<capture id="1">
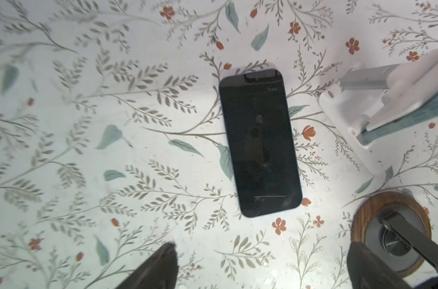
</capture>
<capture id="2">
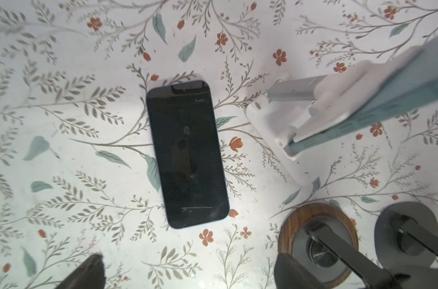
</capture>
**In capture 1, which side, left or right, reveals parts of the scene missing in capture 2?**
left

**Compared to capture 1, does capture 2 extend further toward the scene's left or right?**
right

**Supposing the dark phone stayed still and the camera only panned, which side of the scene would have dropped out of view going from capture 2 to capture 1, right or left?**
right

